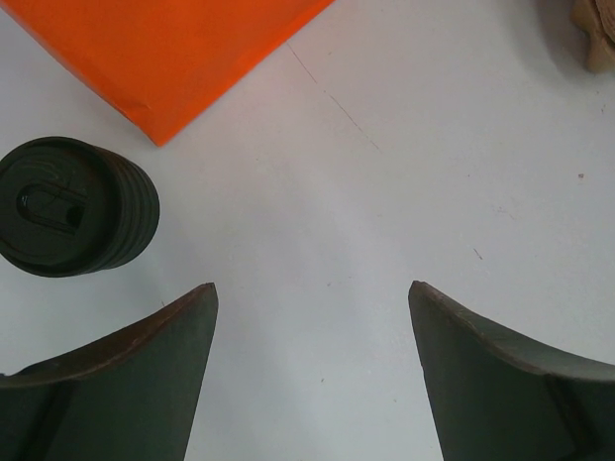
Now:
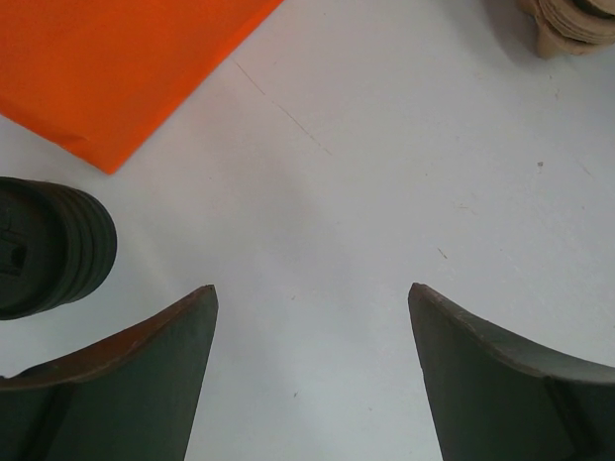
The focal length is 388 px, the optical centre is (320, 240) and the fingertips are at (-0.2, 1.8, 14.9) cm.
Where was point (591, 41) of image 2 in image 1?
out of view
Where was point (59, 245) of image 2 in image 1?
[113, 209]
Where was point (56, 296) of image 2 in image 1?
[104, 260]
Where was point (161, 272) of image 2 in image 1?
[200, 249]
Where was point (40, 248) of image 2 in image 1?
[96, 210]
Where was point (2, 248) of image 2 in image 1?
[58, 206]
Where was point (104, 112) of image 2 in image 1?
[169, 83]
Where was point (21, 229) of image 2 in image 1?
[81, 190]
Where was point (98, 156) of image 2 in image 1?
[153, 126]
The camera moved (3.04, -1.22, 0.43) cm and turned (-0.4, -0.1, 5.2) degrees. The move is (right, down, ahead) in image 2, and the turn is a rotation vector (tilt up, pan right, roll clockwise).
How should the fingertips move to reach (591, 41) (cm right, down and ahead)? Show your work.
Match in image 1: out of view, so can't triangulate
Estimated depth ≈ 25.2 cm
Right of the camera ≈ 17.8 cm
Down from the camera ≈ -13.1 cm
Offset = (right, down, depth) − fingertips = (17.8, -13.1, 25.2) − (-0.2, 1.8, 14.9) = (18.0, -14.9, 10.3) cm
Between the fingers? no
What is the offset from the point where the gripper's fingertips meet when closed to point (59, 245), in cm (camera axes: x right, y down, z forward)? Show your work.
Match in image 1: (113, 209)
Lens distortion: small
With the camera's turn undone = (113, 209) rotated by (0.4, 0.1, -5.2) degrees = (112, 225)
Shift in x = 112 − 59 = 53 px
Pixels from centre = 112 − 320 = -208 px
Depth = (focal length × move right − pixels from centre × move ahead) ÷ shift = (388 × 3.04 − (-208) × 0.43) ÷ 53 = (1179.52 − (-89.44)) ÷ 53 = 1268.96 ÷ 53 = 23.9 cm
Right of the camera ≈ -16.2 cm
Down from the camera ≈ 0.3 cm
Offset = (right, down, depth) − fingertips = (-16.2, 0.3, 23.9) − (-0.2, 1.8, 14.9) = (-16.0, -1.5, 9.0) cm
Between the fingers? no
